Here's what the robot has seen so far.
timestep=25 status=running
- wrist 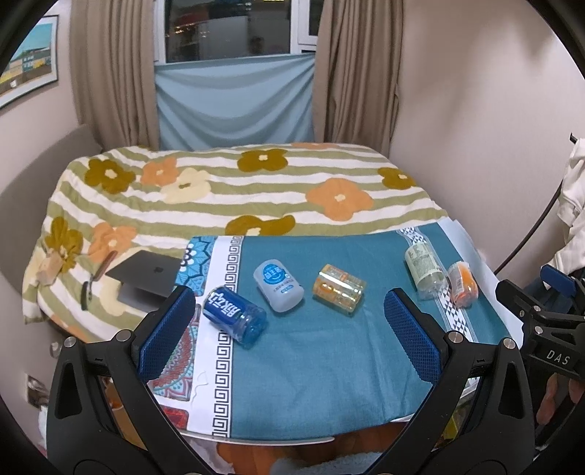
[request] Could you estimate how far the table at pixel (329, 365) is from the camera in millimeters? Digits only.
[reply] 294
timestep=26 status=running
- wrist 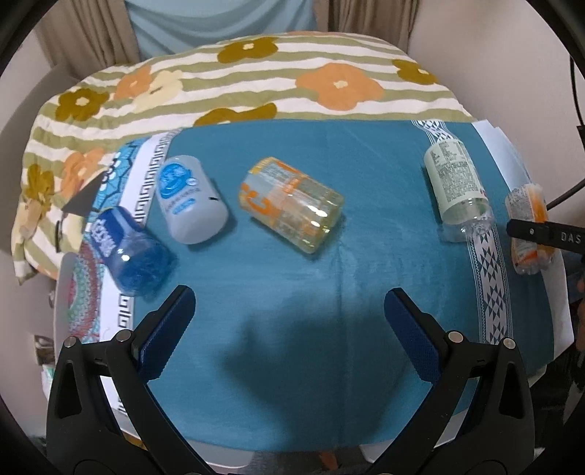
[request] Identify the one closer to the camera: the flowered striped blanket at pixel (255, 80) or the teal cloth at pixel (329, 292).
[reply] teal cloth
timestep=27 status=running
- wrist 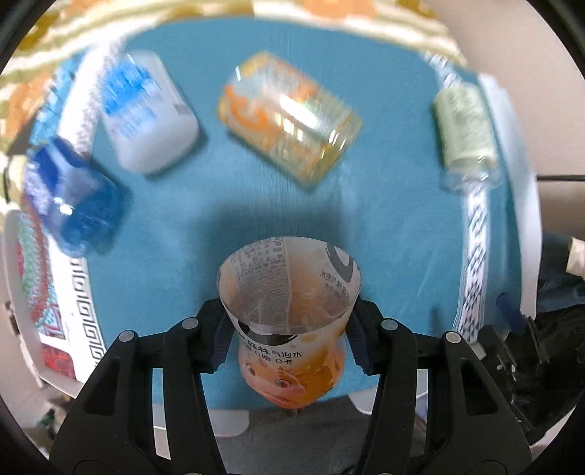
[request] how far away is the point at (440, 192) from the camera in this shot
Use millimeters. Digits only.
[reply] 210
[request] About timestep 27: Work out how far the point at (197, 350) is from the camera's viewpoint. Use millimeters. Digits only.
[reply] 66
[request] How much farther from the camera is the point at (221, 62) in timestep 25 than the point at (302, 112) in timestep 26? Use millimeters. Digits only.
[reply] 581
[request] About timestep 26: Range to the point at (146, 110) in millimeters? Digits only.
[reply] 630
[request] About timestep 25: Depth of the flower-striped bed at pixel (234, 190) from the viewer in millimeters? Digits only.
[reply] 956
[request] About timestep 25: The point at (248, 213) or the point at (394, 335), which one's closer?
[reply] point at (394, 335)
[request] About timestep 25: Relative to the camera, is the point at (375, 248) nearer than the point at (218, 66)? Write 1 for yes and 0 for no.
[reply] 1
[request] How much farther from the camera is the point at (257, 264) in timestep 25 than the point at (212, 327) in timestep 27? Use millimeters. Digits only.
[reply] 368
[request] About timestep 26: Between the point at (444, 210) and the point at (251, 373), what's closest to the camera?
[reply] point at (251, 373)
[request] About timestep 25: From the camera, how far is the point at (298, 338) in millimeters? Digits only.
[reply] 331
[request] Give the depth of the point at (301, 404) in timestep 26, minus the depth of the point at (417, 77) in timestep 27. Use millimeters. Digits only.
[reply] -57
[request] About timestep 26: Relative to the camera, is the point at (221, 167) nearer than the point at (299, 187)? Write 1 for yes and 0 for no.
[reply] 0
